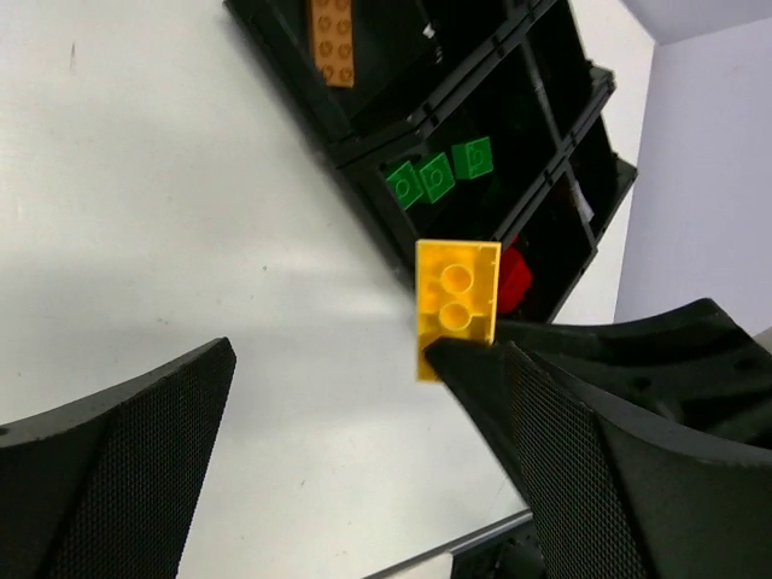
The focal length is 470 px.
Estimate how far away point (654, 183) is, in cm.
73.0
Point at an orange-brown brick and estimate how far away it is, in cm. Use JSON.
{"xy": [333, 53], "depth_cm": 33.4}
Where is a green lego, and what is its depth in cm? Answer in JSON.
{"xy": [473, 157], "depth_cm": 42.7}
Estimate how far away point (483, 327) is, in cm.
18.9
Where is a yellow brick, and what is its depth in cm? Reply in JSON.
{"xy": [456, 272], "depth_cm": 18.7}
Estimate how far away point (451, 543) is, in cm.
52.7
